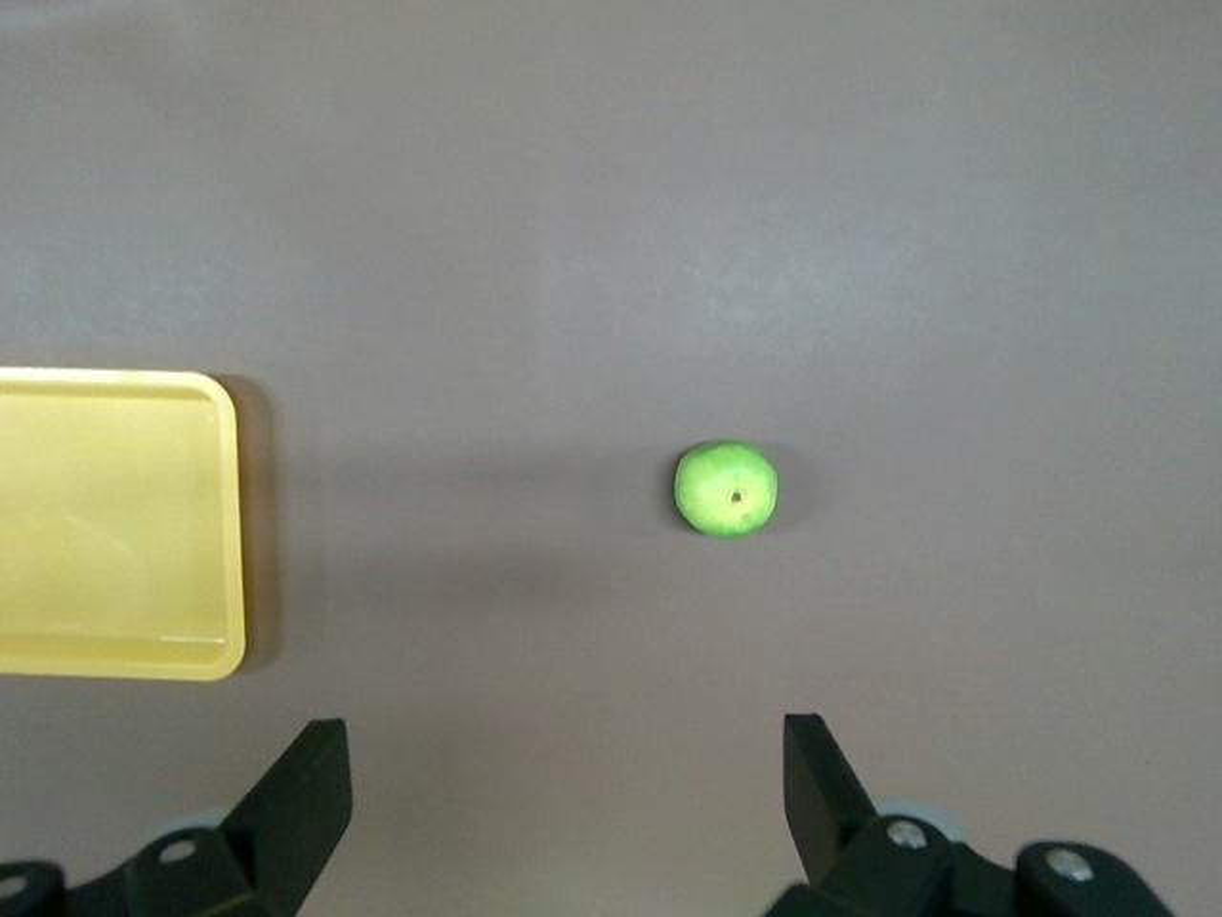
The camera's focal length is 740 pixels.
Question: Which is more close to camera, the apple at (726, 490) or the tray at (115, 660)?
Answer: The apple.

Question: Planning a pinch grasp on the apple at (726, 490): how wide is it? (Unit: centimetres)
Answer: 7.9 centimetres.

